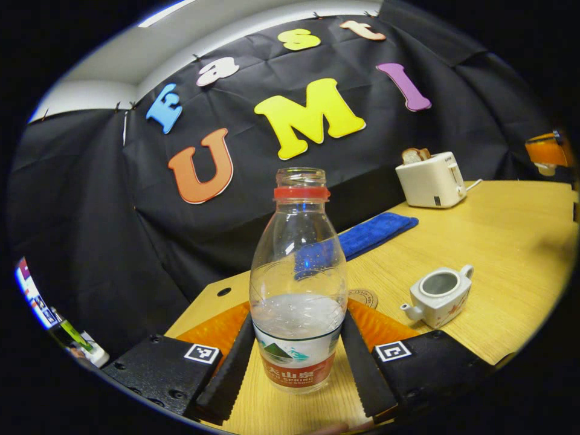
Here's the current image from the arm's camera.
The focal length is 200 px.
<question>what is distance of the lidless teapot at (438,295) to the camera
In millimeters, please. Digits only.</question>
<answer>121</answer>
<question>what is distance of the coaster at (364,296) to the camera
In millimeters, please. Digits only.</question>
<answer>263</answer>
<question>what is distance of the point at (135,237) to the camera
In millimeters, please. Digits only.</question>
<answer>616</answer>
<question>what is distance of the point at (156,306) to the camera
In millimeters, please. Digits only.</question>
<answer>557</answer>
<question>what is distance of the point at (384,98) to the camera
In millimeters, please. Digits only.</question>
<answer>538</answer>
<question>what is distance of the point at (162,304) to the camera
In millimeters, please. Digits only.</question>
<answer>582</answer>
